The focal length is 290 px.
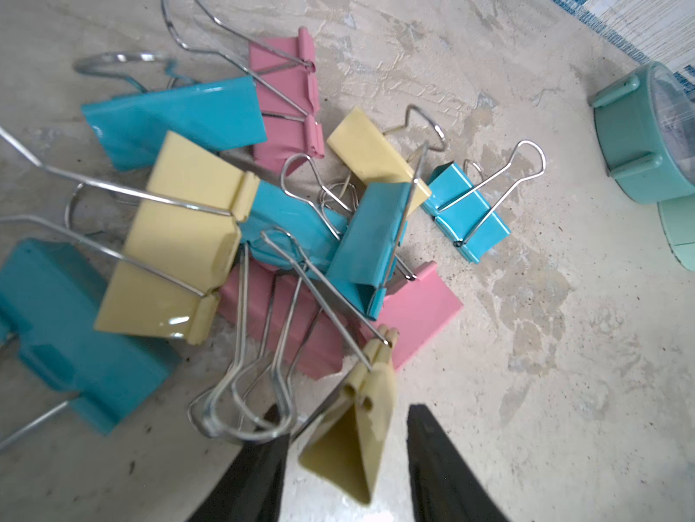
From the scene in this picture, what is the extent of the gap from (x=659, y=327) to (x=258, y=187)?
1.215 ft

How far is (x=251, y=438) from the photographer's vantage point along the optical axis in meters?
0.075

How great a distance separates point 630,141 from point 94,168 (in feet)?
1.254

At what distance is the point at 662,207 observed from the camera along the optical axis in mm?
307

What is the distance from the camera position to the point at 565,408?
0.622 ft

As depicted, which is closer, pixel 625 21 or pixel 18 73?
pixel 18 73

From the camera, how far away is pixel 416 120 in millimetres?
170

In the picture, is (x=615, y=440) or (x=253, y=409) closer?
(x=253, y=409)

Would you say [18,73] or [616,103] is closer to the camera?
[18,73]

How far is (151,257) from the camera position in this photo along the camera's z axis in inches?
3.03

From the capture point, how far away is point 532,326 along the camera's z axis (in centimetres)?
18.7

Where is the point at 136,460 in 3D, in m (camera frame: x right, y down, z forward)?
(-0.066, 0.058, 0.093)

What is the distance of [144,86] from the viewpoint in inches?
4.30

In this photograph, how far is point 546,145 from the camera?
0.232 meters

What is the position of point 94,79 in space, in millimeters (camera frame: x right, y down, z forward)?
(-90, -60, 103)

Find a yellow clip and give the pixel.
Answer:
(354, 444)

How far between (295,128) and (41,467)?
0.124 m

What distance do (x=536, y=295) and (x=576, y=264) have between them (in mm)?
61
